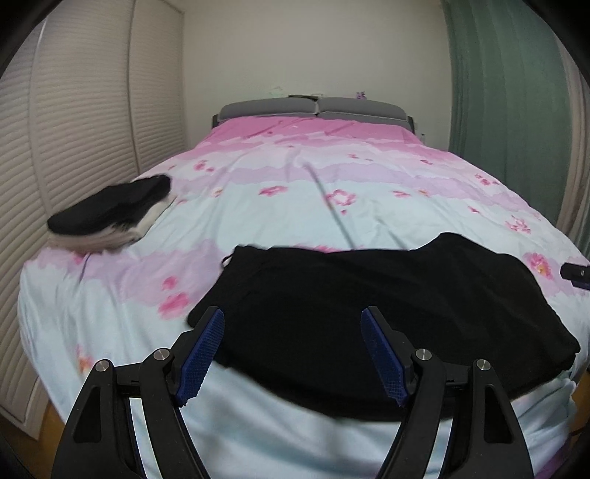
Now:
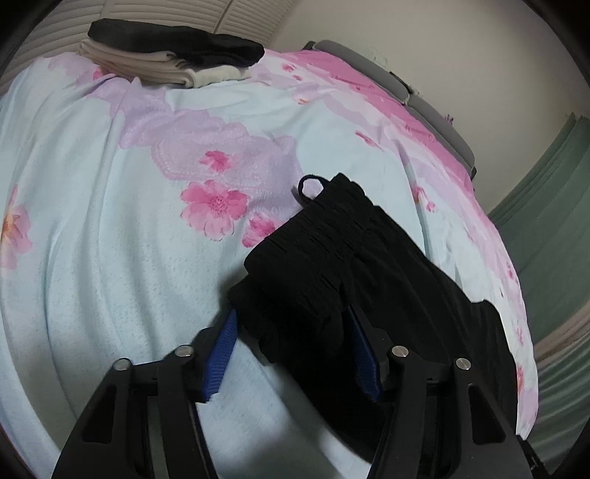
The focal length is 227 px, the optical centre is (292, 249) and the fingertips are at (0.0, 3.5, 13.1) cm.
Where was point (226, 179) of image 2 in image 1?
[176, 290]
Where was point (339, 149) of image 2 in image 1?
[248, 218]
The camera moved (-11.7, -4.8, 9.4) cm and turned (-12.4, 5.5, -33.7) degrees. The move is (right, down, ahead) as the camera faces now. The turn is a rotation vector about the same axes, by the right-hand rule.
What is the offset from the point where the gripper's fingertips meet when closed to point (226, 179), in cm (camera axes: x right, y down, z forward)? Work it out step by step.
Match in image 1: (176, 290)
Lens distortion: too large to triangulate
Estimated depth ≈ 15.6 cm
Right of the camera ≈ -4.8 cm
Down from the camera ≈ -5.2 cm
Offset = (right, down, depth) - fingertips = (-4.8, -5.2, 15.6) - (0.0, 3.5, 13.1) = (-4.8, -8.7, 2.5) cm
Between the fingers? no
